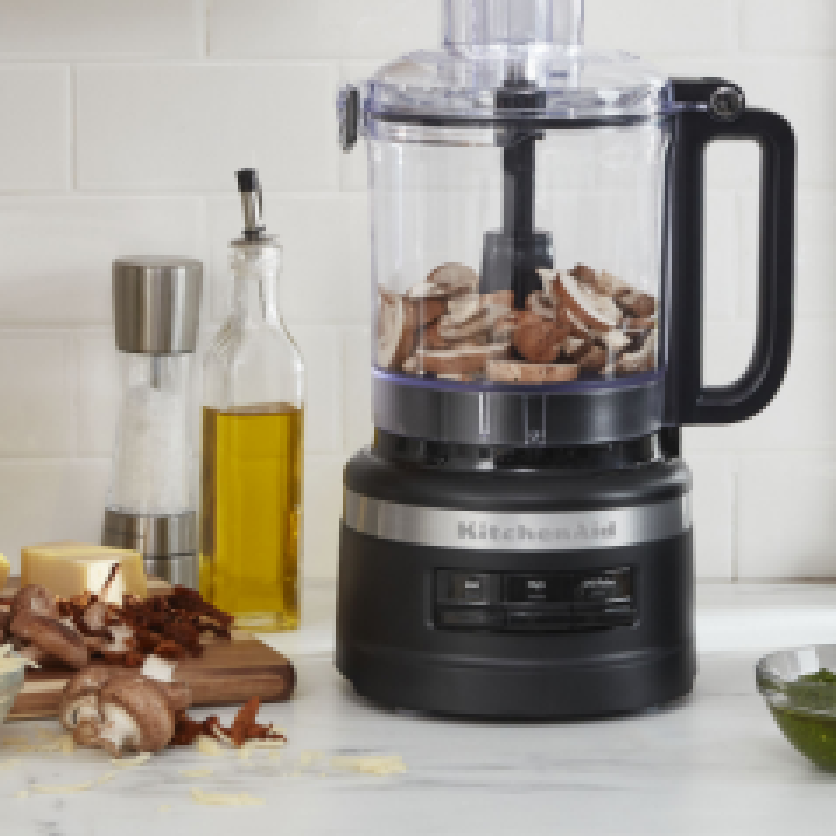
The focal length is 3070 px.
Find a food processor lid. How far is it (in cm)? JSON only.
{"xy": [512, 26], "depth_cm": 155.7}
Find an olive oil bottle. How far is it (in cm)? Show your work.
Pixel: (253, 438)
Edge pixels: (250, 169), (253, 627)
Size in pixels = sqrt((253 - 250)^2 + (627 - 169)^2) = 458 px
Physical size ≈ 25.0 cm
Depth = focal length * physical size / size in pixels = 3070 * 25.0 / 458 = 167.6 cm
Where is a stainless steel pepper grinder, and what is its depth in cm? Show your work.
Pixel: (155, 414)
Edge pixels: (155, 257), (162, 578)
Size in pixels = sqrt((162 - 155)^2 + (578 - 257)^2) = 321 px
Physical size ≈ 18.0 cm
Depth = focal length * physical size / size in pixels = 3070 * 18.0 / 321 = 172.1 cm
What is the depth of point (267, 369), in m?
1.678
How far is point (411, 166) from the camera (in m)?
1.559
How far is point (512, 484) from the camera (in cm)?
147.3
